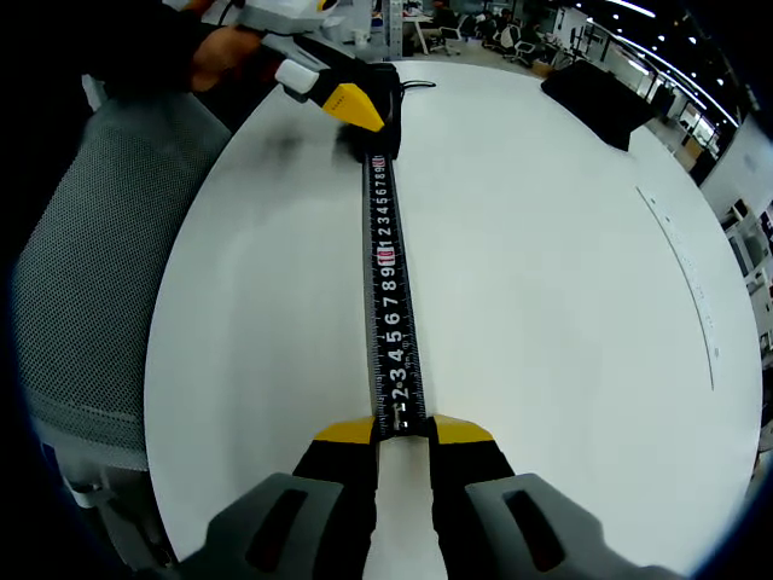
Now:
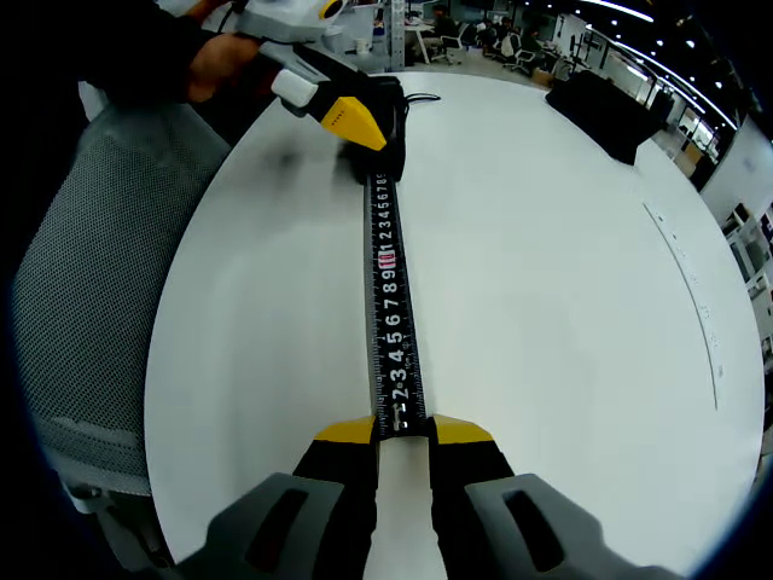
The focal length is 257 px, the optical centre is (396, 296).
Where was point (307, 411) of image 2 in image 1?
[306, 379]
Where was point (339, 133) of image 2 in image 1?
[340, 116]
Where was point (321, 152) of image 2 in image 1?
[321, 137]
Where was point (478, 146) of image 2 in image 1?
[474, 131]
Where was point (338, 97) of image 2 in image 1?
[339, 84]
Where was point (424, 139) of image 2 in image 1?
[421, 124]
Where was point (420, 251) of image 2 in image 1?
[416, 228]
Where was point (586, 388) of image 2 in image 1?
[577, 361]
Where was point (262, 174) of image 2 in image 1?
[263, 158]
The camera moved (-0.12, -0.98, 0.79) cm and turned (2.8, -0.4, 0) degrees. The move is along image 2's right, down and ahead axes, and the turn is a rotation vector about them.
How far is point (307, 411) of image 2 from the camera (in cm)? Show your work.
In image 1: (306, 379)
Lens distortion: too large to triangulate
Depth by eye ≈ 12.7 cm
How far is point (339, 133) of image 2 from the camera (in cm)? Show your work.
In image 1: (340, 116)
Lens distortion: too large to triangulate
Depth by eye ≈ 15.4 cm
